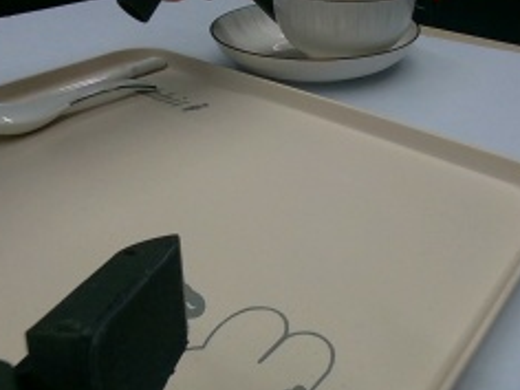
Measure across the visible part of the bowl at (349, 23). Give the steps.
True size ≈ 10.5 cm
Edges: (276, 12), (413, 12)
Size in the image = 413 - 276 = 137 px
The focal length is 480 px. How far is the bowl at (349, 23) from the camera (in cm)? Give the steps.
Depth = focal length × true size / size in the image = 480 × 10.5 / 137 = 36.8 cm
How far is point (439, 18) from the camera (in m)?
1.77
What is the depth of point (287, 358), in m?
0.18
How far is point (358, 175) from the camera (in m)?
0.28
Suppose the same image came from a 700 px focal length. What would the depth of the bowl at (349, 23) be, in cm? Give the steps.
Depth = focal length × true size / size in the image = 700 × 10.5 / 137 = 53.6 cm
